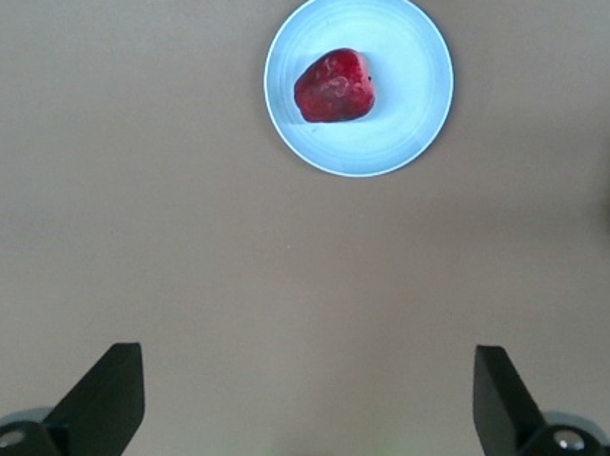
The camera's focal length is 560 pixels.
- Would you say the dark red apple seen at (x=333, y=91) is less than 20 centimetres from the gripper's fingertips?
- No
